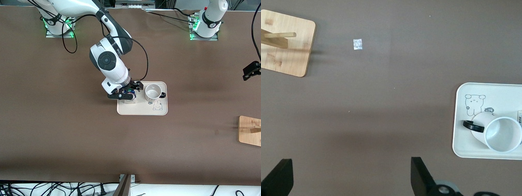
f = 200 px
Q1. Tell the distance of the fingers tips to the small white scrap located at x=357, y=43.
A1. 44.4 centimetres

